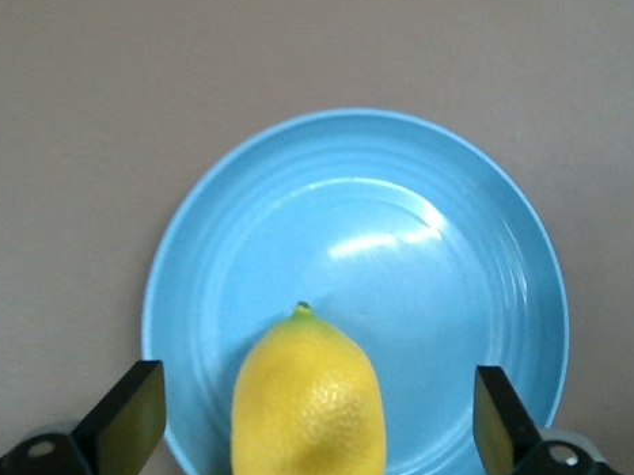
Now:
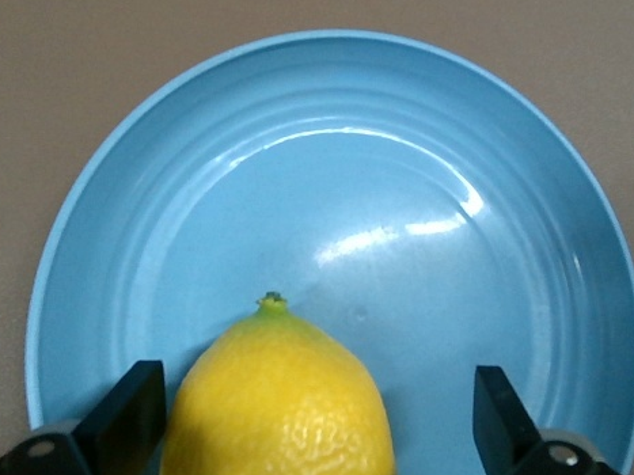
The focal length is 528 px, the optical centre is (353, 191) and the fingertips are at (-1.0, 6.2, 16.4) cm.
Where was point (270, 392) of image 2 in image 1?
[303, 369]
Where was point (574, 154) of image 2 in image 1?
[516, 189]
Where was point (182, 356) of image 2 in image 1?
[239, 343]
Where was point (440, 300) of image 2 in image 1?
[420, 303]
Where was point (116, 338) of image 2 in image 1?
[194, 332]
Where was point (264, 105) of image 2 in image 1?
[295, 163]
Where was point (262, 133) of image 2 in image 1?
[294, 183]
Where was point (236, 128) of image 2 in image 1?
[276, 180]
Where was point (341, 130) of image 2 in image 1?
[351, 179]
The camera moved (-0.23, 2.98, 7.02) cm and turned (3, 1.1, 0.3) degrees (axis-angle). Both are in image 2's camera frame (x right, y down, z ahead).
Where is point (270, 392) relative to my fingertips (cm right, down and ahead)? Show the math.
In image 1: (303, 369)
Lens distortion: small
Without the rotation = (303, 369) rotated by (-3, -1.1, -0.3) degrees = (293, 401)
Shift in x = 293 - 270 = 23 px
Pixels from centre = 293 - 353 = -60 px
Depth = (focal length * move right - pixels from centre * move ahead) / shift = (528 * (-0.23) - (-60) * 7.02) / 23 = (-121.44 - (-421.2)) / 23 = 299.76 / 23 = 13.0 cm
Right of the camera = (x - centre x) * depth / focal length = (270 - 353) * 13.0 / 528 = -2.0 cm
Down from the camera = (y - centre y) * depth / focal length = (392 - 191) * 13.0 / 528 = 4.9 cm
From the fingertips = (right, down, depth) - fingertips = (-2.0, 4.9, 13.0) - (-1.0, 6.2, 16.4) = (-1.0, -1.3, -3.4) cm
Would closing now pinch that exact spot? maybe
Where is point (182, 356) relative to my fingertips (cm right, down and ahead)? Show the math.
In image 1: (239, 343)
Lens distortion: small
Without the rotation = (239, 343) rotated by (-3, -1.1, -0.3) degrees = (227, 375)
Shift in x = 227 - 182 = 45 px
Pixels from centre = 227 - 353 = -126 px
Depth = (focal length * move right - pixels from centre * move ahead) / shift = (528 * (-0.23) - (-126) * 7.02) / 45 = (-121.44 - (-884.52)) / 45 = 763.08 / 45 = 17.0 cm
Right of the camera = (x - centre x) * depth / focal length = (182 - 353) * 17.0 / 528 = -5.5 cm
Down from the camera = (y - centre y) * depth / focal length = (356 - 191) * 17.0 / 528 = 5.3 cm
From the fingertips = (right, down, depth) - fingertips = (-5.5, 5.3, 17.0) - (-1.0, 6.2, 16.4) = (-4.5, -0.9, 0.6) cm
Would closing now pinch that exact spot? maybe
